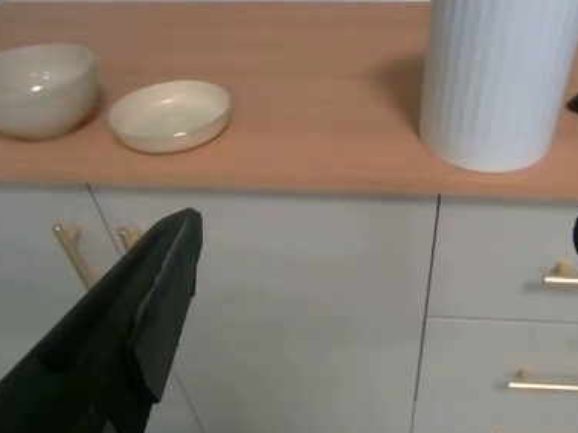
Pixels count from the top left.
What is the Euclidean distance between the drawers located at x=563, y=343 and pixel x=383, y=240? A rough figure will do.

Roughly 30 cm in a straight line.

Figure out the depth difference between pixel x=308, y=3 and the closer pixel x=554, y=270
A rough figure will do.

The gap is 37 cm.

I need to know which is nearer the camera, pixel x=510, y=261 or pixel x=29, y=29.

Pixel x=510, y=261 is closer to the camera.

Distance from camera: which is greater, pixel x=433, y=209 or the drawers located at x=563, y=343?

The drawers located at x=563, y=343 is the more distant one.

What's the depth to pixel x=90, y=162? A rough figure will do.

Looks like 54 cm.

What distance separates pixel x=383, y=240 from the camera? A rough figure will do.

It's roughly 53 cm from the lens.

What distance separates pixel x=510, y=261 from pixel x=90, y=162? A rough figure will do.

My estimate is 46 cm.

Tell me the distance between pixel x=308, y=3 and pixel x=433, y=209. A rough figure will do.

Estimated: 55 cm.

